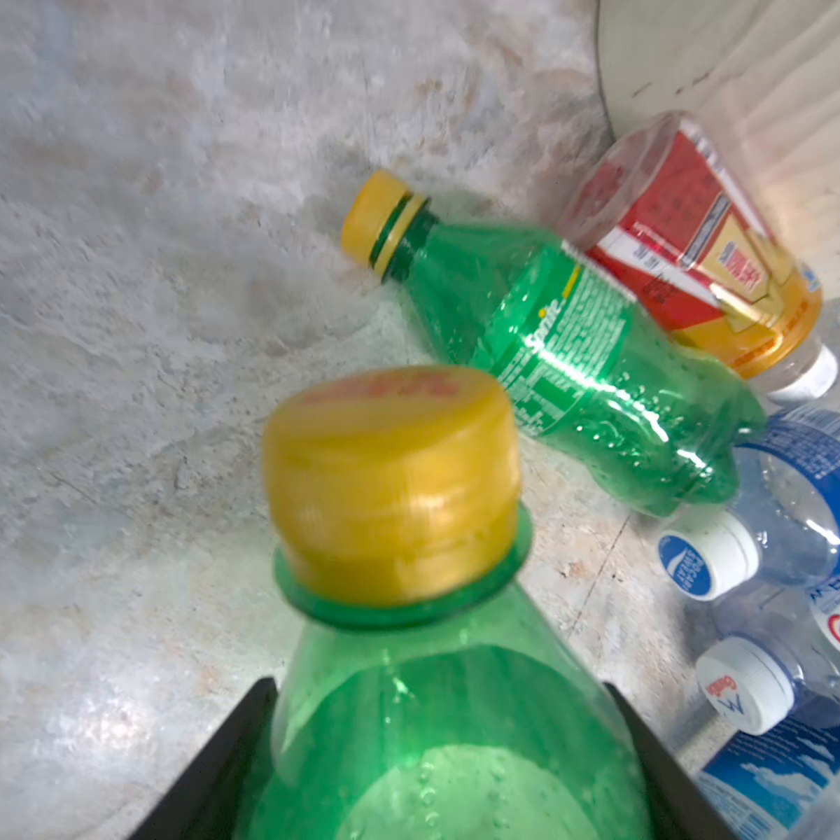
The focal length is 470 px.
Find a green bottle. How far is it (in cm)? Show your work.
Location: (629, 400)
Endpoints: (361, 191), (736, 487)
Apparent span = √((736 − 361)² + (487 − 191)²) = 478 px
Actual span ≈ 16.0 cm
Distance from the camera = focal length × actual span ÷ apparent span = 470 × 16.0 ÷ 478 = 15.7 cm
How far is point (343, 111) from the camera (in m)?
0.191
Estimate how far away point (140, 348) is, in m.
0.165
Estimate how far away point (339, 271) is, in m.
0.187
